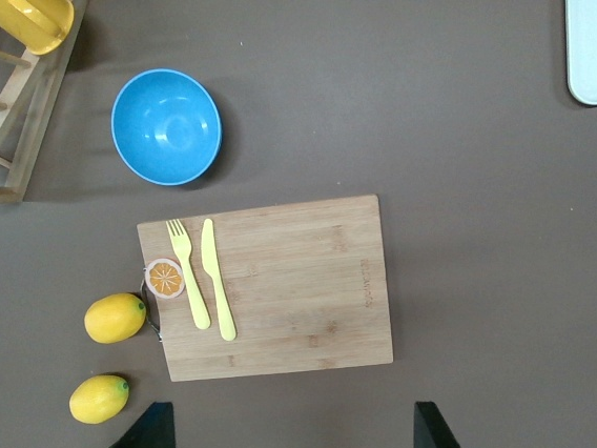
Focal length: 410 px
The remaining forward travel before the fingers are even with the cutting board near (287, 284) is 40.1cm.
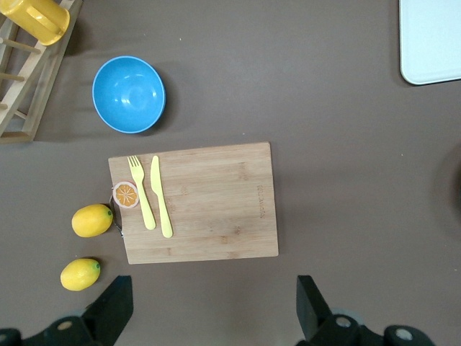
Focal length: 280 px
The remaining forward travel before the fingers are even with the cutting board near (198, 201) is 41.1cm.
